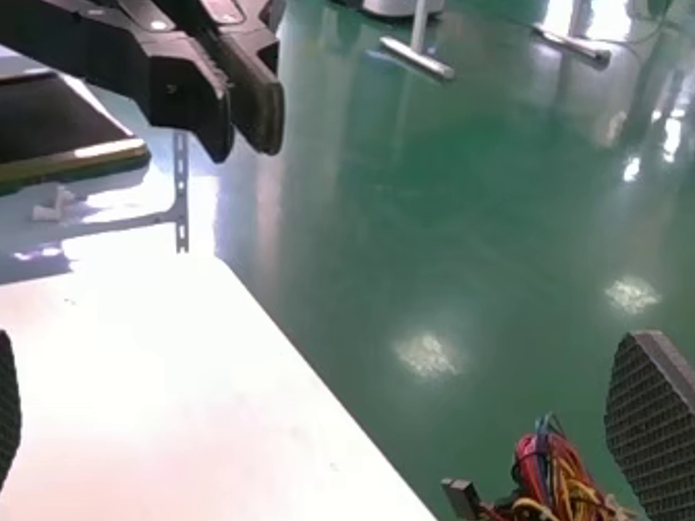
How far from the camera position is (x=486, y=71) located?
3994 mm

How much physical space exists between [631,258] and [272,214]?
1.062 m

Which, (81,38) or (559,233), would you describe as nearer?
(81,38)

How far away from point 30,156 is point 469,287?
1.243 metres

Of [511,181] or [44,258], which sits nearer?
[44,258]

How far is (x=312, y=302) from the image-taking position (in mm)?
2388

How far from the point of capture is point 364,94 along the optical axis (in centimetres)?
368.2

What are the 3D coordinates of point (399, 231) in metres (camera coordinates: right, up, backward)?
(0.147, 0.085, -2.749)

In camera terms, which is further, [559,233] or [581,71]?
[581,71]

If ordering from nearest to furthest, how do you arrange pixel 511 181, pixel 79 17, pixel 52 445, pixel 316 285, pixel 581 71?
pixel 79 17 < pixel 52 445 < pixel 316 285 < pixel 511 181 < pixel 581 71

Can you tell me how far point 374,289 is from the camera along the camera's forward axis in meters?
2.467

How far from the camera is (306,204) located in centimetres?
285.9

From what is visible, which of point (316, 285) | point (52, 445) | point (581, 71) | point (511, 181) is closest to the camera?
point (52, 445)

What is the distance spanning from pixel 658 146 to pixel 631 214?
606 millimetres

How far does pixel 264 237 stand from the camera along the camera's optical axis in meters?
2.651

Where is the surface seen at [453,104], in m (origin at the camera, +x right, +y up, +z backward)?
(0.404, 0.610, -3.654)

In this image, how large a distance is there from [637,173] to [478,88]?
0.847 meters

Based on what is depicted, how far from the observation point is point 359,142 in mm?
3284

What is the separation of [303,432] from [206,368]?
0.142 metres

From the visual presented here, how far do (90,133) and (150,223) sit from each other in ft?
0.866

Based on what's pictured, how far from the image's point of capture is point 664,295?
257.7 cm

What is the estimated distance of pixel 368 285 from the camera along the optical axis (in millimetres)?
2478

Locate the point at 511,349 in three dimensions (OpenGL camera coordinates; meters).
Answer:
(0.398, -0.222, -2.287)
